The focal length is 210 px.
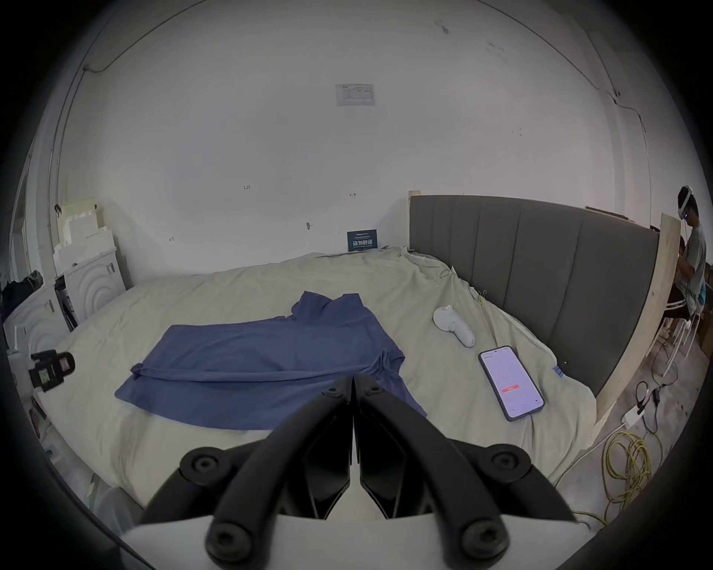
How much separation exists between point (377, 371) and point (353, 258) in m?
0.72

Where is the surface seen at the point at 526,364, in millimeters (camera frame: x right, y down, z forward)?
(326, 153, 303)

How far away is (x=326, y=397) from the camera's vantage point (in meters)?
0.08

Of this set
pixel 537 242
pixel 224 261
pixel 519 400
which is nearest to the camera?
pixel 519 400

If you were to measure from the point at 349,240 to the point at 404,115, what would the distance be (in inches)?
33.58

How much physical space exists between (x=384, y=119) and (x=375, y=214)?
59.1cm

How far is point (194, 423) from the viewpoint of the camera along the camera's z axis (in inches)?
9.69

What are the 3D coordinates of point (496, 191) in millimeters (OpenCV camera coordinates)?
(997, -672, 1201)

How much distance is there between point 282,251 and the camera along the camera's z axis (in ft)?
3.92

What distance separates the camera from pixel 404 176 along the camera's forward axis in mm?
1119

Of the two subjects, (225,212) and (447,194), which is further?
(447,194)

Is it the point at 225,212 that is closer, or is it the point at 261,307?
the point at 261,307

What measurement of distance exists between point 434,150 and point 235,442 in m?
1.52

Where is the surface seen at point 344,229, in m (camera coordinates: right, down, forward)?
(-0.074, -0.324, 1.201)

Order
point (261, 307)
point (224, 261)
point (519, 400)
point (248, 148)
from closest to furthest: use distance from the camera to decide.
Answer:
point (519, 400)
point (261, 307)
point (248, 148)
point (224, 261)

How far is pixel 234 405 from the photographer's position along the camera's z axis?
0.972 feet

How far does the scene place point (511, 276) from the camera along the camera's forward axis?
41.7 cm

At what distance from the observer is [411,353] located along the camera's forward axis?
40.5 cm

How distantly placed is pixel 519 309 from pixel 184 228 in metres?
1.68

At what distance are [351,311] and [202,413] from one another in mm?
412

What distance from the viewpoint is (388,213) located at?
3.922 feet

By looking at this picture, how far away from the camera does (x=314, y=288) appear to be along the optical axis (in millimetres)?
721

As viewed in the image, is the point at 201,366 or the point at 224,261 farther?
the point at 224,261
